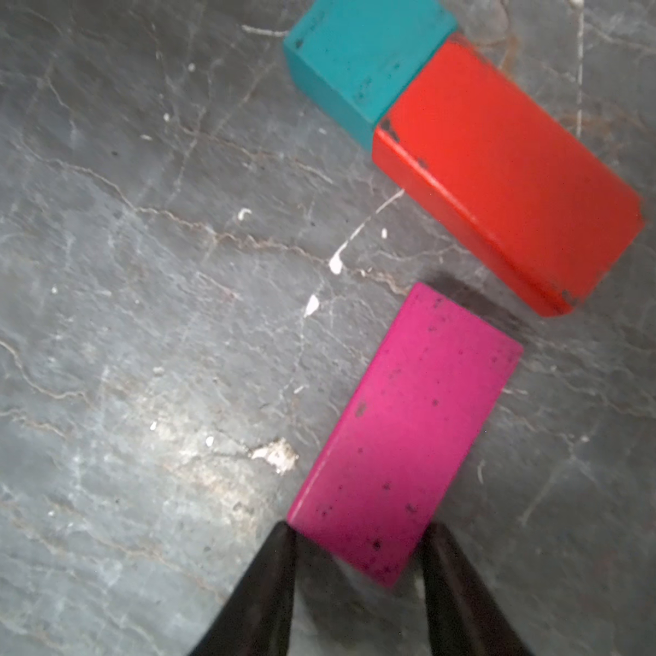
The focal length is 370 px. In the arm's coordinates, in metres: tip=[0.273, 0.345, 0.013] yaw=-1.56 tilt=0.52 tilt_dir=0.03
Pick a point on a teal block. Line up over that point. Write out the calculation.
Teal block: at (358, 46)
Going straight down, the gripper lands at: (366, 538)
Offset right in the image: about -0.002 m
Offset up in the image: about 0.110 m
Image right, in the arm's axes = (cos(yaw), sin(yaw)) = (cos(-1.56), sin(-1.56)) = (0.011, -1.000)
Image up, in the arm's axes = (-sin(yaw), cos(yaw)) = (1.000, 0.011)
Move = offset right * image right + offset up * image up = -0.002 * (0.011, -1.000) + 0.110 * (1.000, 0.011) = (0.110, 0.003) m
New position = tip + move = (0.273, 0.345) + (0.110, 0.003) = (0.383, 0.348) m
Distance to move = sqrt(0.110^2 + 0.003^2) = 0.110 m
Lined up already (within 0.02 m)? 0.110 >= 0.02, so no
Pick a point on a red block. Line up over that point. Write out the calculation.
Red block: at (468, 144)
Going straight down, the gripper lands at: (366, 538)
Offset right in the image: about 0.023 m
Offset up in the image: about 0.089 m
Image right, in the arm's axes = (cos(yaw), sin(yaw)) = (cos(-1.56), sin(-1.56)) = (0.011, -1.000)
Image up, in the arm's axes = (-sin(yaw), cos(yaw)) = (1.000, 0.011)
Move = offset right * image right + offset up * image up = 0.023 * (0.011, -1.000) + 0.089 * (1.000, 0.011) = (0.089, -0.022) m
New position = tip + move = (0.273, 0.345) + (0.089, -0.022) = (0.362, 0.323) m
Distance to move = sqrt(0.089^2 + (-0.022)^2) = 0.092 m
Lined up already (within 0.02 m)? 0.092 >= 0.02, so no
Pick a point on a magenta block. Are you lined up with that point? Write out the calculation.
Magenta block: at (443, 365)
Going straight down, the gripper lands at: (366, 538)
Offset right in the image: about 0.017 m
Offset up in the image: about 0.043 m
Image right, in the arm's axes = (cos(yaw), sin(yaw)) = (cos(-1.56), sin(-1.56)) = (0.011, -1.000)
Image up, in the arm's axes = (-sin(yaw), cos(yaw)) = (1.000, 0.011)
Move = offset right * image right + offset up * image up = 0.017 * (0.011, -1.000) + 0.043 * (1.000, 0.011) = (0.043, -0.017) m
New position = tip + move = (0.273, 0.345) + (0.043, -0.017) = (0.316, 0.328) m
Distance to move = sqrt(0.043^2 + (-0.017)^2) = 0.046 m
Lined up (within 0.02 m)? 0.046 >= 0.02, so no
